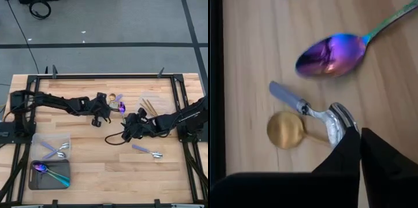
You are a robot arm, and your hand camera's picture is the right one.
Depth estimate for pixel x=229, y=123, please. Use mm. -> 288 millimeters
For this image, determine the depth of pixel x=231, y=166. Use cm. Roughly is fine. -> 27 centimeters
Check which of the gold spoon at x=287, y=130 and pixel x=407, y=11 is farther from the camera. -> the gold spoon at x=287, y=130
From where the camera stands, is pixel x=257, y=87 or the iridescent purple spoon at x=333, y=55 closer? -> the iridescent purple spoon at x=333, y=55
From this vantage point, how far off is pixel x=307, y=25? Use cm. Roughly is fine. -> 21 centimeters
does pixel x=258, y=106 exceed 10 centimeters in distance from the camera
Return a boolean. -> true
